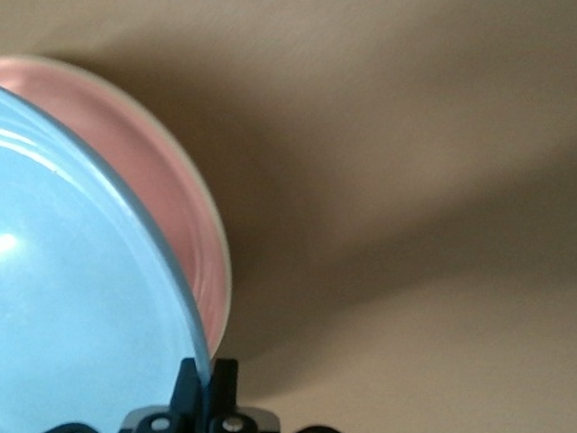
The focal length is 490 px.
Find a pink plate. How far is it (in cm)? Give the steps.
Location: (88, 104)
Edge pixels: (22, 56), (230, 290)
Size in the image = √((230 - 22)² + (290 - 56)²) = 313 px
Actual size ≈ 15.2 cm
Depth = focal length × actual size / size in the image = 490 × 15.2 / 313 = 23.8 cm
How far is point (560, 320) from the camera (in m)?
0.211
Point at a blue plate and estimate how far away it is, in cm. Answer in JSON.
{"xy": [16, 301], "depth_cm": 18.8}
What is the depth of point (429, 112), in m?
0.198
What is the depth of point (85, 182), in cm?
15.5
